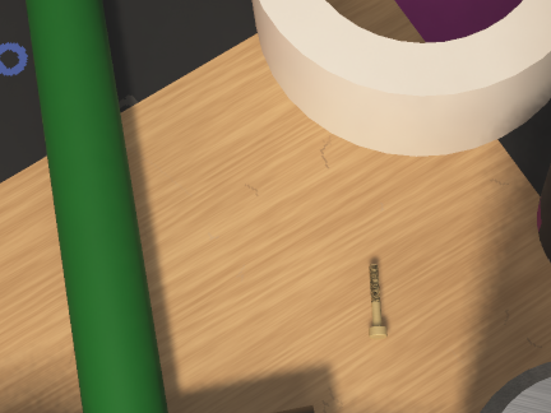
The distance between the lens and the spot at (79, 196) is 456 millimeters.
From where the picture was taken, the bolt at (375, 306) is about 460 millimeters away.
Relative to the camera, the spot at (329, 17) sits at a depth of 446 millimeters.
